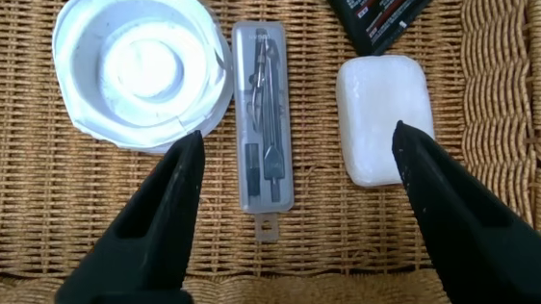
Between the dark tube at x=375, y=4 and the white soap block at x=385, y=118, the distance is 83 millimetres.
Seen from the camera, the dark tube at x=375, y=4 lies at a depth of 214 millimetres.
The long narrow white case at x=263, y=159 is farther from the camera than the spot at x=94, y=272 by 132 millimetres.
From where the picture was taken, the spot at x=201, y=45 is about 192 millimetres away.
The range from the camera to the white soap block at x=385, y=118 is 200 millimetres.
The estimated depth of the round white dish at x=143, y=64 from the camera is 193 millimetres.
The depth of the spot at x=527, y=27 is 180 millimetres.
The range from the camera to the spot at x=112, y=131 is 180 millimetres.
